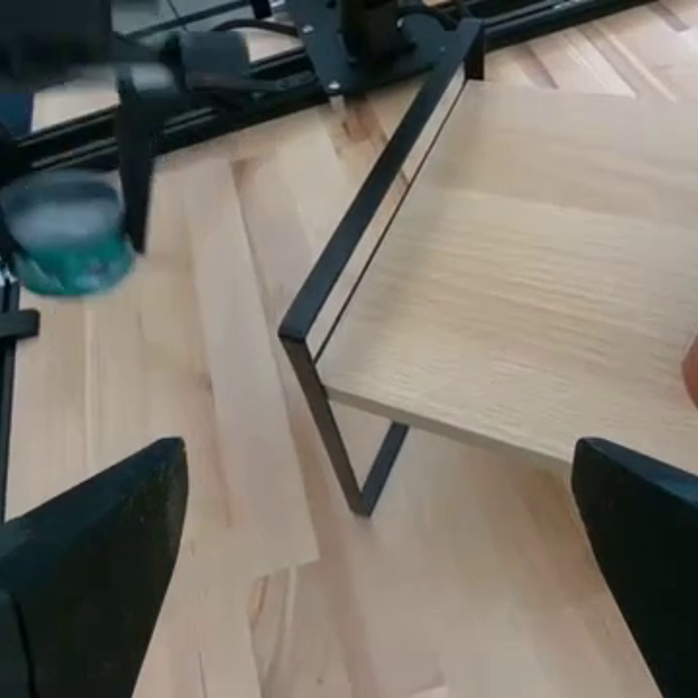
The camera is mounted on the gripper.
[INFO] the teal can at (74, 245) ahead of fingertips along the gripper's pointing direction: 200 mm
[INFO] the teal can at (74, 245) lateral side relative to the gripper: Left
